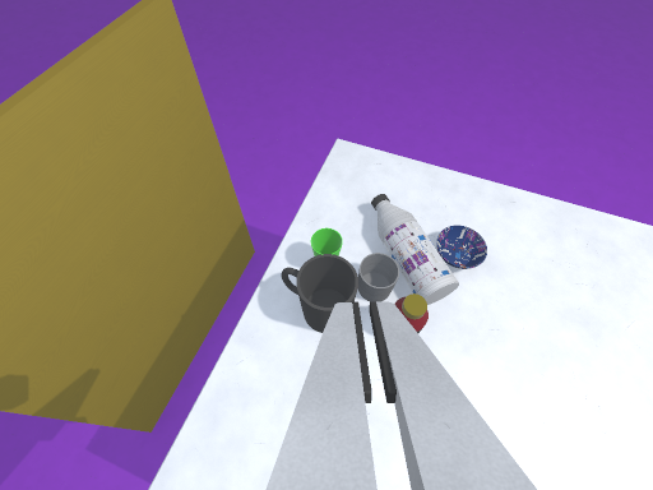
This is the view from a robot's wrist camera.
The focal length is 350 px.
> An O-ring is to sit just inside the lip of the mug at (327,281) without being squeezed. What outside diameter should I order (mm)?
73
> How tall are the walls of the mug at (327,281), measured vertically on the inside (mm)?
98
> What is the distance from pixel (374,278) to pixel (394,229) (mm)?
88
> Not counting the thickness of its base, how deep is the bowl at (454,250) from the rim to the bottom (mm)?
27
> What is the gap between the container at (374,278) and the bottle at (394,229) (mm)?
12
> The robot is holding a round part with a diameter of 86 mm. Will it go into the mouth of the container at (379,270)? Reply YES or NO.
NO.
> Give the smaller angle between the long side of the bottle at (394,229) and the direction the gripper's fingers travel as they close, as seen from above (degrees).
67
